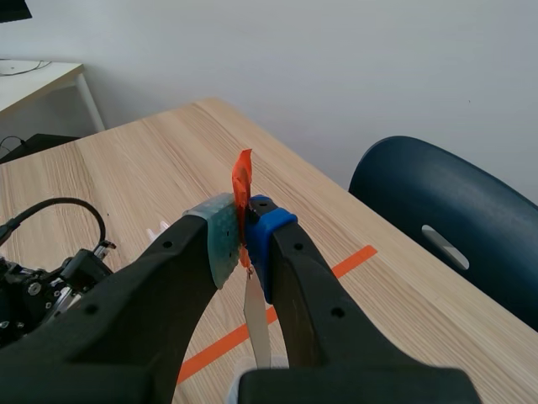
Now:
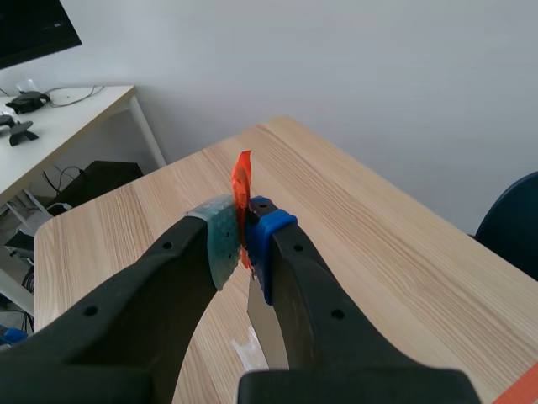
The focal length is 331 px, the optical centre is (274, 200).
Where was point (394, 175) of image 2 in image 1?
[314, 160]
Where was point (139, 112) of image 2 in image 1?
[86, 89]
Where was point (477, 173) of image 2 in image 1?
hidden
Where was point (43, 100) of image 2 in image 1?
out of view
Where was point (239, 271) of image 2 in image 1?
[164, 205]
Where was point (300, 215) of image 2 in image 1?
[217, 169]
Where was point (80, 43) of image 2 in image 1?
[30, 16]
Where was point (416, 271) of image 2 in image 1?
[295, 205]
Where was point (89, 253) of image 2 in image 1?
[34, 193]
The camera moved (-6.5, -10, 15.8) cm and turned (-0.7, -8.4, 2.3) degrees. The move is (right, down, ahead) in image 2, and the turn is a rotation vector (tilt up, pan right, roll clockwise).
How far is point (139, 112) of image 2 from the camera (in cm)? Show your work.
Same point in image 1: (86, 89)
Lens distortion: small
Without the rotation = (86, 89) rotated by (0.7, 8.4, -2.3) degrees = (141, 98)
Disparity in y = 98 − 112 = -14 px
Pixels from centre = 98 − 200 = -102 px
Depth = (focal length × move down − pixels from centre × move ahead) ÷ disparity = (331 × (-10) − (-102) × 15.8) ÷ (-14) = (-3310 − (-1611.6)) ÷ (-14) = -1698.4 ÷ (-14) = 121.3 cm
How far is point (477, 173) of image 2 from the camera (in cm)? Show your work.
Same point in image 1: hidden, so can't triangulate
Estimated depth ≈ 100.4 cm
